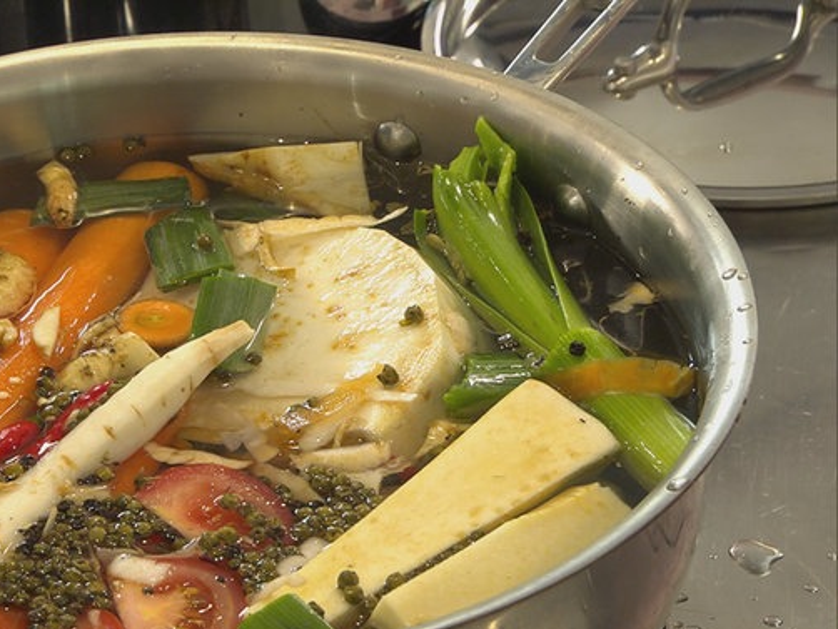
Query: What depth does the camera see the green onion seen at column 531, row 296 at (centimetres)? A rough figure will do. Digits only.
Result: 72
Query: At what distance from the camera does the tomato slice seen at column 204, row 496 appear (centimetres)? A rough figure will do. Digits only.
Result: 66
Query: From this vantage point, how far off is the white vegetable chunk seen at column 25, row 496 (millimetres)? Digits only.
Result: 655
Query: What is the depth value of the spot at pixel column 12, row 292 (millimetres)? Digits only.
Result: 742
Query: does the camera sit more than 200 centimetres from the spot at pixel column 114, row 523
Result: No
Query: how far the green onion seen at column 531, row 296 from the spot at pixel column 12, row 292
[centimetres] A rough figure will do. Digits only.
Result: 17
